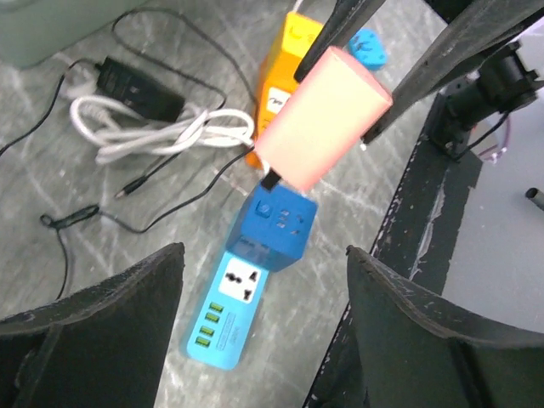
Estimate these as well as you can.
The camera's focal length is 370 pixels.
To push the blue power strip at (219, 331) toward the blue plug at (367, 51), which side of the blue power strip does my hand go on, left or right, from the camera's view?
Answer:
left
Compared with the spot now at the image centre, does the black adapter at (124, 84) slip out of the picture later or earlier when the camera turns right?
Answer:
earlier
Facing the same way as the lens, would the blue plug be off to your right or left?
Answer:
right
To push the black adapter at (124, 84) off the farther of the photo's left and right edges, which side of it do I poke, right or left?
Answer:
left
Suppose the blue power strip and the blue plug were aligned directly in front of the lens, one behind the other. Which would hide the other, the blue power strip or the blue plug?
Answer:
the blue power strip
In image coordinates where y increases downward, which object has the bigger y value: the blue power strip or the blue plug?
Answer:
the blue power strip
